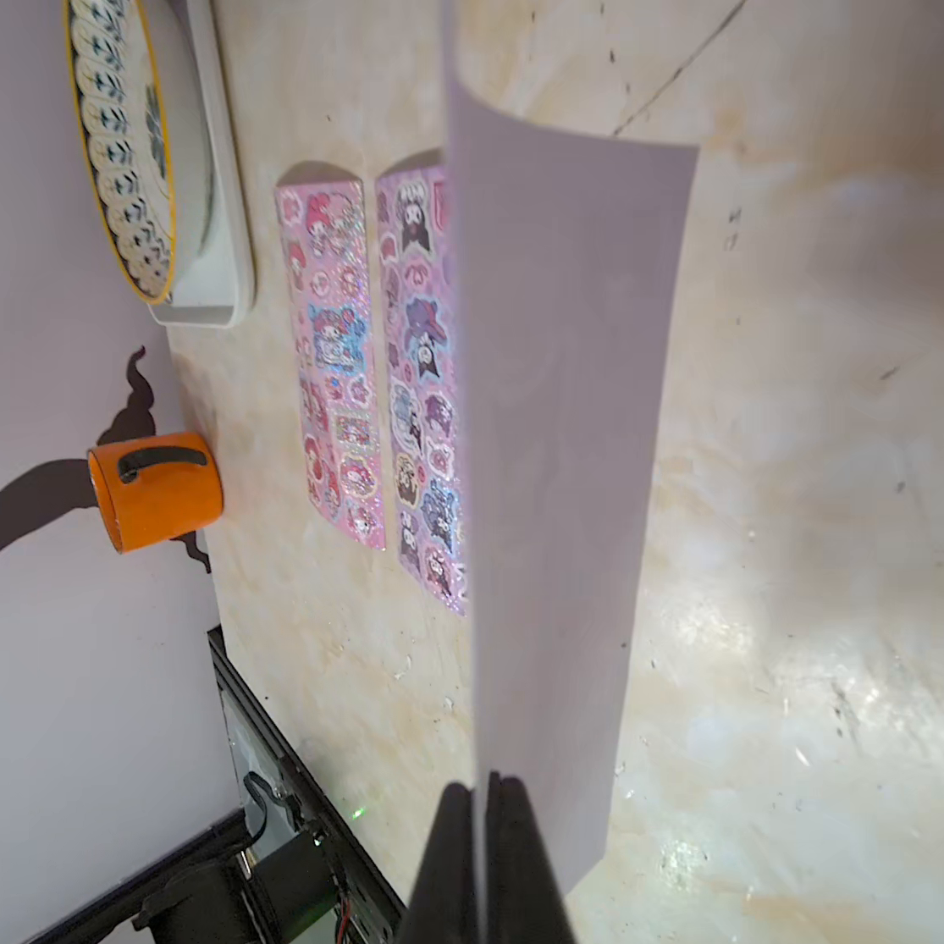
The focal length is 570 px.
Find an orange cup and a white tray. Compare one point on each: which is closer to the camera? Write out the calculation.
Orange cup: at (154, 490), depth ≈ 46.5 cm
White tray: at (231, 218), depth ≈ 33.2 cm
Compare the depths: 33.2 < 46.5
Answer: white tray
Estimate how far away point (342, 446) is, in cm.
30.8
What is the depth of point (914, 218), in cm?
11.2
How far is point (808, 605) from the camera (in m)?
0.147
